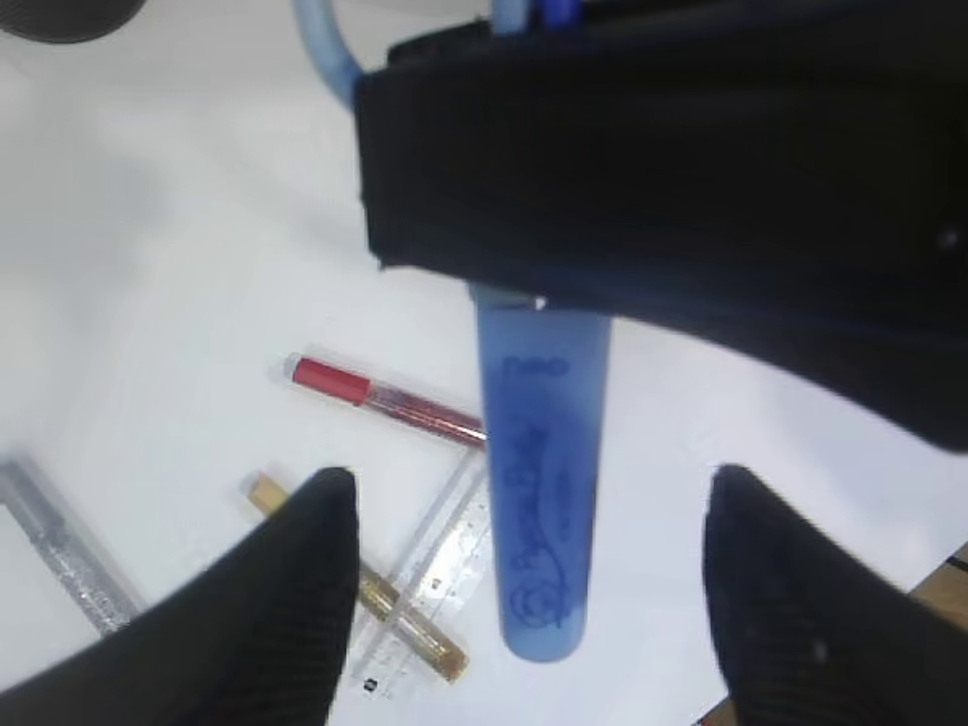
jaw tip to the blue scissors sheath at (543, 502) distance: 12 mm
